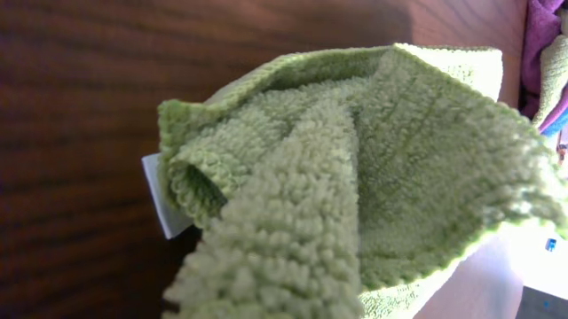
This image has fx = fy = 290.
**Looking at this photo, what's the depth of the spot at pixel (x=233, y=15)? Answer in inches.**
The spot at pixel (x=233, y=15) lies at roughly 3in from the camera.

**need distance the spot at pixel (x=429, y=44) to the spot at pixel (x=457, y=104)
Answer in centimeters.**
The spot at pixel (x=457, y=104) lies at a distance from the spot at pixel (x=429, y=44) of about 13cm.

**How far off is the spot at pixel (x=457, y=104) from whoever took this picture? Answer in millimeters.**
The spot at pixel (x=457, y=104) appears at a camera distance of 66mm.

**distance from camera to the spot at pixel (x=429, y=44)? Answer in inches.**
The depth of the spot at pixel (x=429, y=44) is 7in.

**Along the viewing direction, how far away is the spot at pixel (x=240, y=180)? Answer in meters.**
Along the camera's viewing axis, the spot at pixel (x=240, y=180) is 0.06m out.

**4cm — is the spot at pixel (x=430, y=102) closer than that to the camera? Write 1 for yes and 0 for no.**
0

